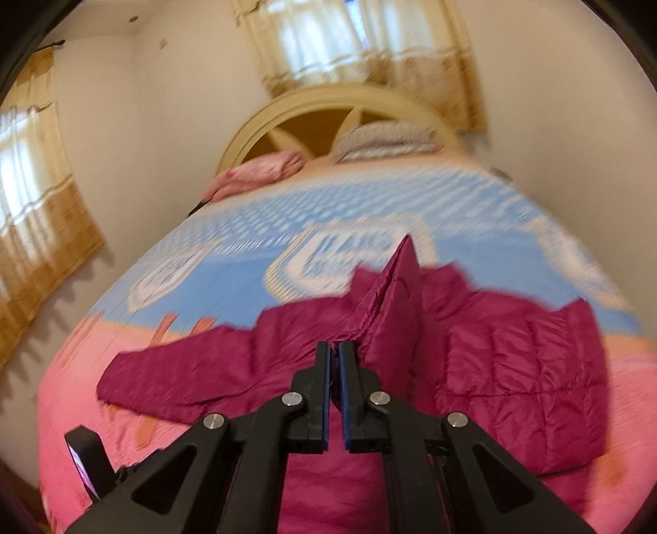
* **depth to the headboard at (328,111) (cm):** 140
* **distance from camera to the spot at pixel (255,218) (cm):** 85
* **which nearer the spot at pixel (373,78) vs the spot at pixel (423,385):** spot at pixel (423,385)
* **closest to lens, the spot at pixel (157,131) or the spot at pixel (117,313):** spot at pixel (117,313)
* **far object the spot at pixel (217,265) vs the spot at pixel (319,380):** spot at pixel (217,265)
